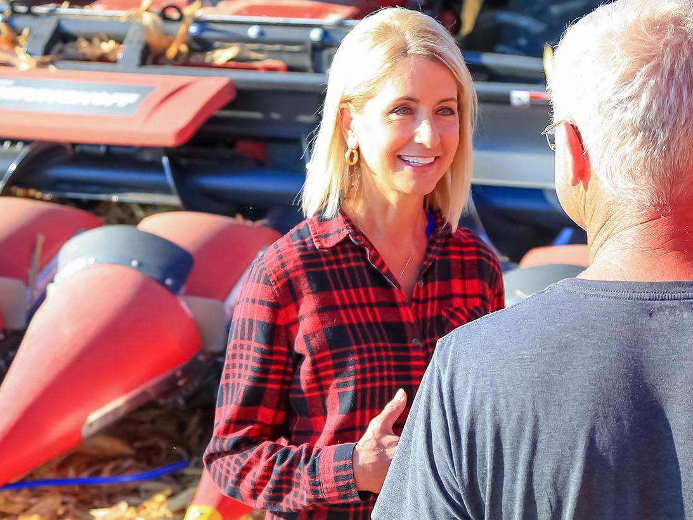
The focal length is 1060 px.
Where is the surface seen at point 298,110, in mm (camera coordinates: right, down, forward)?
(-183, -575, 4079)

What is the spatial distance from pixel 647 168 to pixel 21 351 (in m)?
2.19

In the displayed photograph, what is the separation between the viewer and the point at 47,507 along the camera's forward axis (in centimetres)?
295

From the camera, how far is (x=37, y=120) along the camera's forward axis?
3904 millimetres

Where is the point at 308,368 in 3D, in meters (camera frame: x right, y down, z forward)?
(-0.06, 0.16, 1.60)

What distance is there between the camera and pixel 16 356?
113 inches

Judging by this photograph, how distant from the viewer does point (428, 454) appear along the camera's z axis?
1.08m

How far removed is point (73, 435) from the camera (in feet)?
8.97

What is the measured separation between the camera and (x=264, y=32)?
424 centimetres

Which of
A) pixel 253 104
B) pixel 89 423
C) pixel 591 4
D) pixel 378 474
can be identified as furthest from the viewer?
pixel 591 4

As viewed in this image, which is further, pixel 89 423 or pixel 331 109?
pixel 89 423

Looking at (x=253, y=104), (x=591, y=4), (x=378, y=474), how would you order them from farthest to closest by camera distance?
(x=591, y=4) > (x=253, y=104) > (x=378, y=474)

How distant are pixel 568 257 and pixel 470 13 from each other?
2.37m

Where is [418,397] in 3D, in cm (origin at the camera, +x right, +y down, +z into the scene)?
(8, 14, 111)

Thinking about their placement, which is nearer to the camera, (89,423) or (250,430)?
(250,430)

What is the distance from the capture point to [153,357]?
9.43ft

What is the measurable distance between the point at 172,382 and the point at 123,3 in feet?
7.88

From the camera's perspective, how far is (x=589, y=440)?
98 centimetres

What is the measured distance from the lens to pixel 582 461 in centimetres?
98

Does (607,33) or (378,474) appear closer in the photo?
(607,33)

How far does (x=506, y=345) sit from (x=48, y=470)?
2396 millimetres

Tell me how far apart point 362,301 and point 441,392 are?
57 cm

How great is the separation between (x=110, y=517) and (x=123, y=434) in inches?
17.4
